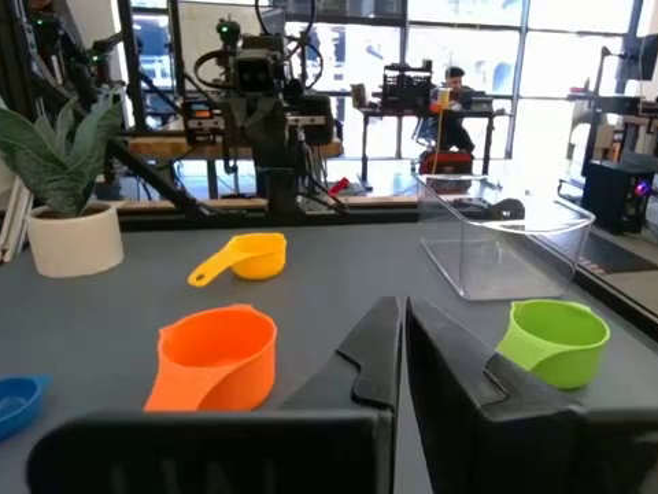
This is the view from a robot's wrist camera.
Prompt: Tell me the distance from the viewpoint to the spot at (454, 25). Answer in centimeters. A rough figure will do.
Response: About 424 centimeters from the camera.

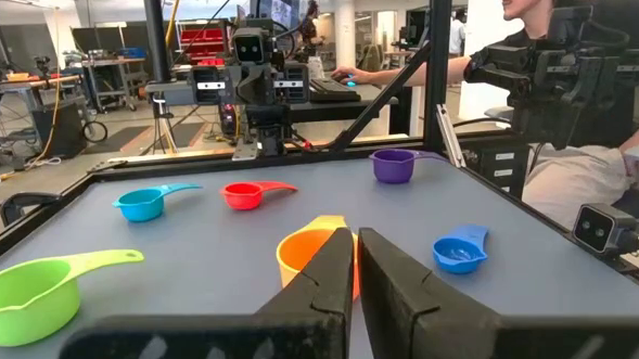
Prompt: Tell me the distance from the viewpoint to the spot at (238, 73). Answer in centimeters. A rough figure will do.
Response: About 54 centimeters from the camera.

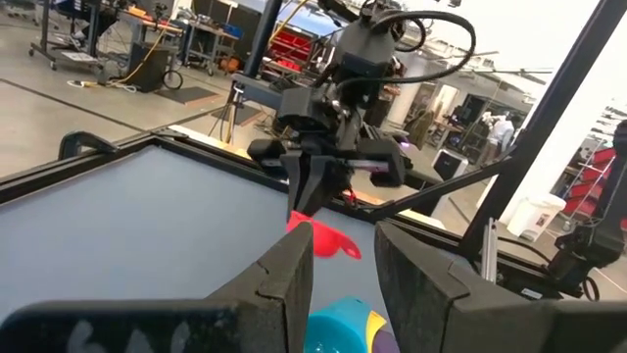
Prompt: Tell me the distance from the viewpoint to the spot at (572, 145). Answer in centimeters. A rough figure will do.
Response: About 338 centimeters from the camera.

